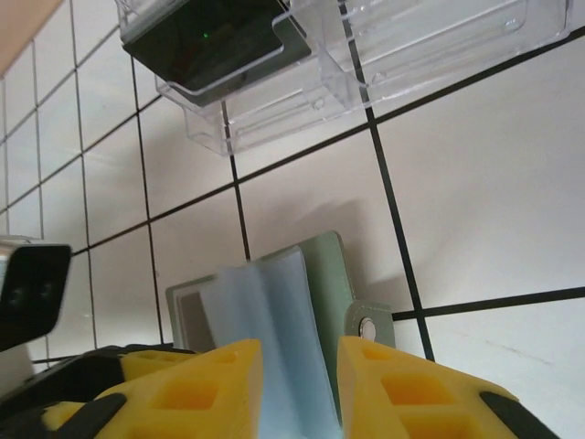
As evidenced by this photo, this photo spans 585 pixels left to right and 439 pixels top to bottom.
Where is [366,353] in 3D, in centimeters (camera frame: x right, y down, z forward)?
(1.6, 2.9, 7.9)

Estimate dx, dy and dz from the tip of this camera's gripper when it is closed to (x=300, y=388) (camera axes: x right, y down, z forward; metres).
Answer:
(0.001, 0.036, 0.062)

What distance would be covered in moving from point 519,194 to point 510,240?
2.0cm

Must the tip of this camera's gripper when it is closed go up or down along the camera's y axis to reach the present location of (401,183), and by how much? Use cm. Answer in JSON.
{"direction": "up", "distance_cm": 5.4}

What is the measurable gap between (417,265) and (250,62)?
13.8 centimetres

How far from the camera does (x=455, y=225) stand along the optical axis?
6.50 inches

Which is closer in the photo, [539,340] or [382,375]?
[382,375]

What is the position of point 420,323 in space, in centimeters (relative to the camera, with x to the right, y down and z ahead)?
(6.1, 4.8, 17.1)

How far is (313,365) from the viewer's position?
153mm

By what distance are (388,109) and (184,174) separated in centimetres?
16.0

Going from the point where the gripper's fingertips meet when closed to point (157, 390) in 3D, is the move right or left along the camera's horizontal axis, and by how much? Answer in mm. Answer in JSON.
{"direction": "left", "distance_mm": 27}

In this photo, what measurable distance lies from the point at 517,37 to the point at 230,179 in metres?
0.175

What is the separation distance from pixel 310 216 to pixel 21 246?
0.136m

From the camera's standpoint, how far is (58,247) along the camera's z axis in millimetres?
159

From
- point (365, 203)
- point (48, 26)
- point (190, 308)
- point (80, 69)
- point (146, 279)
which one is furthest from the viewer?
point (48, 26)

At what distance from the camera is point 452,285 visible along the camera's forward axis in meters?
0.164

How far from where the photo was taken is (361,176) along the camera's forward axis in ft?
0.633

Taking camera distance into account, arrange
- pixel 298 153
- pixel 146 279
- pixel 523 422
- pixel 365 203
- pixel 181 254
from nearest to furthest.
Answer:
pixel 523 422 → pixel 365 203 → pixel 298 153 → pixel 181 254 → pixel 146 279

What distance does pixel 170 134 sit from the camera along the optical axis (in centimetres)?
28.7

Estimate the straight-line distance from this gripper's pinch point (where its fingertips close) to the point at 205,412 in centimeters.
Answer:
3.9

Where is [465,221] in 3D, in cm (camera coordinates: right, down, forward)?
(7.9, -0.1, 16.3)

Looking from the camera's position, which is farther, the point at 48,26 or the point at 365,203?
the point at 48,26

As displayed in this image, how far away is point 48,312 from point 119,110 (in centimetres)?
23.0

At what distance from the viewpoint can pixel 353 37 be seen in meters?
0.199

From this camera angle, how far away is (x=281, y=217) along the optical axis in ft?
0.725

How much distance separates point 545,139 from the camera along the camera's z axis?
0.148 m
